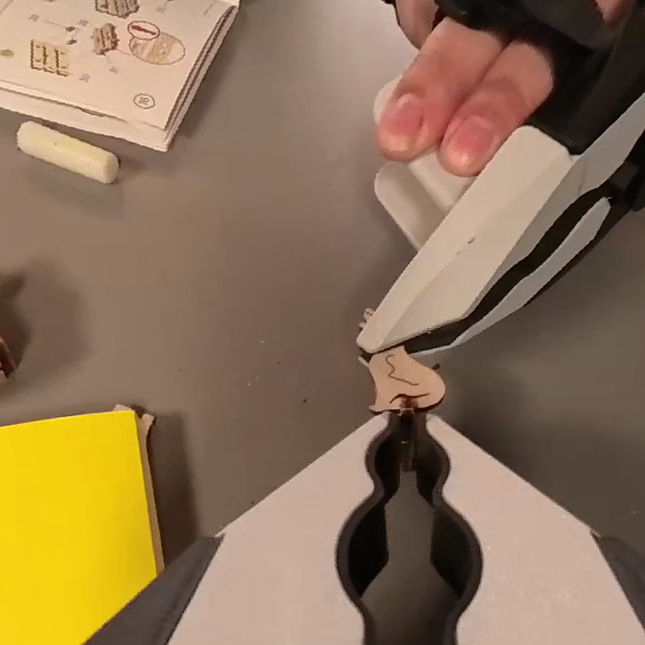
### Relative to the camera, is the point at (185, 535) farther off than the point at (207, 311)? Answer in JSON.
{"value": false}

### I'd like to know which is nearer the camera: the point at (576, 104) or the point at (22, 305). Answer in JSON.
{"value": "point at (576, 104)"}

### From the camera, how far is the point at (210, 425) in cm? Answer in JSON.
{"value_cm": 17.5}

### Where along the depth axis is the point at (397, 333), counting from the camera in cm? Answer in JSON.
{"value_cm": 15.7}

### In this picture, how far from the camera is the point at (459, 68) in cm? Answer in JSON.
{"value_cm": 17.0}

